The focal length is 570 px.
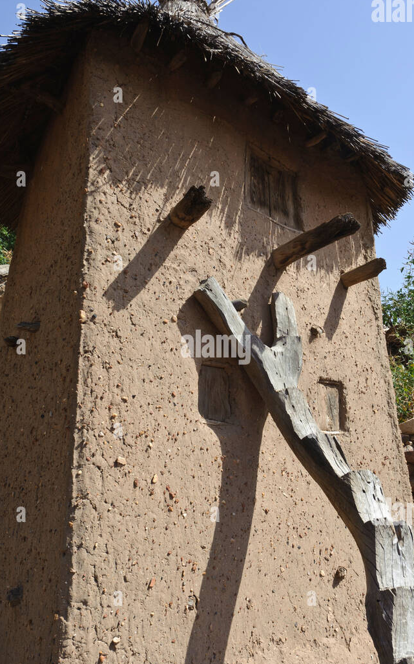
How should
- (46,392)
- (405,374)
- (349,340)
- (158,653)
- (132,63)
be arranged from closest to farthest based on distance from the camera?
(158,653) < (46,392) < (132,63) < (349,340) < (405,374)

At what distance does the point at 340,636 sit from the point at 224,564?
46.2 inches

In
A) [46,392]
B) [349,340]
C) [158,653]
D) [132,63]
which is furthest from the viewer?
[349,340]

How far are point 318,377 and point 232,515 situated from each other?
4.67ft

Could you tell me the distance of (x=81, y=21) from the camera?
12.6 feet

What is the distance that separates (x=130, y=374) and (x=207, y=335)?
0.68m

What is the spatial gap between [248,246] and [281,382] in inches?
44.8

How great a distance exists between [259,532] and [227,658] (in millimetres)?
764

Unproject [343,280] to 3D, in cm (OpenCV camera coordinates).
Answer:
(118, -44, 497)

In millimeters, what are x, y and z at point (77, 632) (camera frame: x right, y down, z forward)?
(-627, 1451, 2660)

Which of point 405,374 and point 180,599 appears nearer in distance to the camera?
point 180,599

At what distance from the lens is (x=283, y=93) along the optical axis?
4333mm

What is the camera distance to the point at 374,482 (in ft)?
10.5

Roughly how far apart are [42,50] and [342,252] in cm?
284

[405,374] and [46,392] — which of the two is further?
[405,374]

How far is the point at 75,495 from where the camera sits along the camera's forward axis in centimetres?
290

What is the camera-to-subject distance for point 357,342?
4.94m

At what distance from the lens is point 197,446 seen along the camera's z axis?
3.46m

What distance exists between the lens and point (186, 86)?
4.36 metres

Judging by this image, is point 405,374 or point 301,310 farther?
point 405,374

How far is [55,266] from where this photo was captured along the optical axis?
3.87 meters

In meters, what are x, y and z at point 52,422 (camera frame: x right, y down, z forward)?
(-0.89, 0.53, 3.29)

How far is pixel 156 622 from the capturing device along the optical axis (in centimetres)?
293
